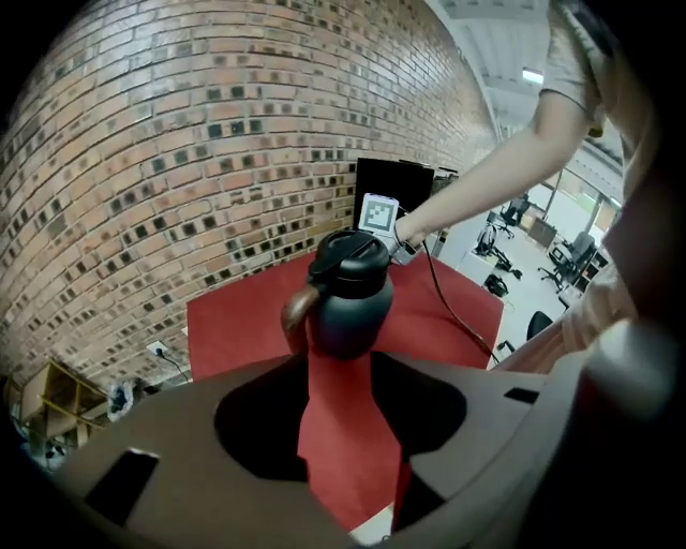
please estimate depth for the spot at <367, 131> 67.5cm
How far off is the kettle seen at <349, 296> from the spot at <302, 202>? 63.5cm
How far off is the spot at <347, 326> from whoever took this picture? 19.8cm
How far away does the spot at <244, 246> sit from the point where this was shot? 63.1cm
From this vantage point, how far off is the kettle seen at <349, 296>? 18.9cm
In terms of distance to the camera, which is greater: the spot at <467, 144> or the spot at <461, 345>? the spot at <467, 144>
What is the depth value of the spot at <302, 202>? 69.9cm
